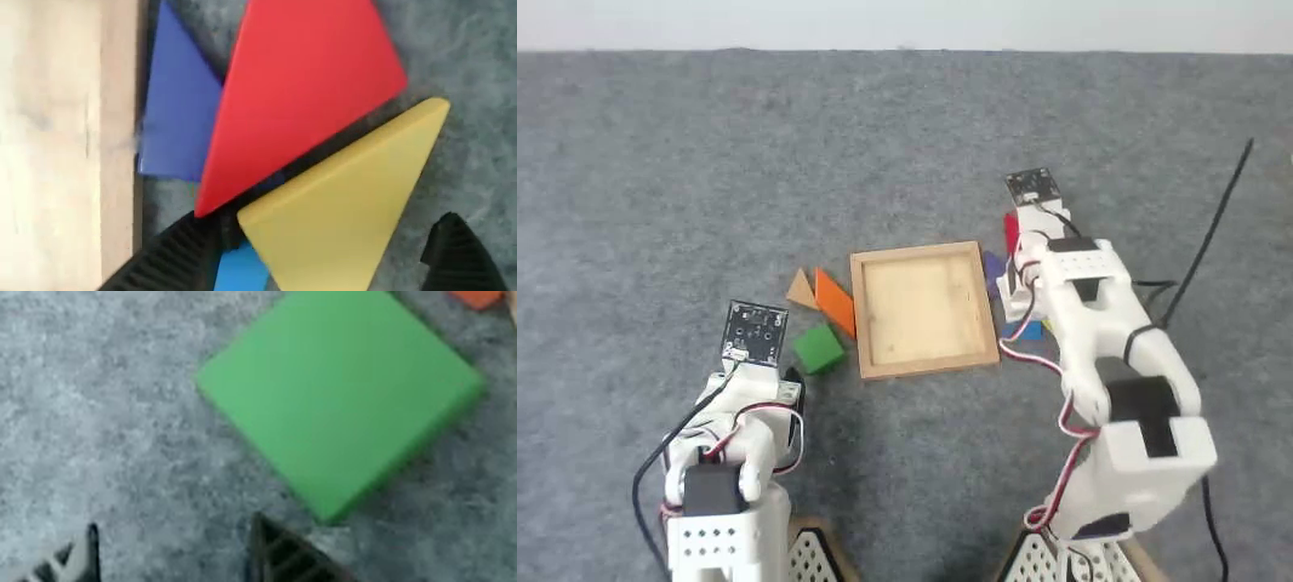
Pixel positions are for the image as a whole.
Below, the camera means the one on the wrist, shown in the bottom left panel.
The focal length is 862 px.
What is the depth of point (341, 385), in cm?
13.6
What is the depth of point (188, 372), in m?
0.155
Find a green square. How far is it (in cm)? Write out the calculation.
Position in the image: (339, 387)
Endpoints: (261, 456), (413, 315)
Size in pixels = sqrt((413 - 261)**2 + (456 - 315)**2) = 207 px
Physical size ~ 3.3 cm
Depth = focal length * physical size / size in pixels = 862 * 3.3 / 207 = 13.7 cm
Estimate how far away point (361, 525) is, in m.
0.144
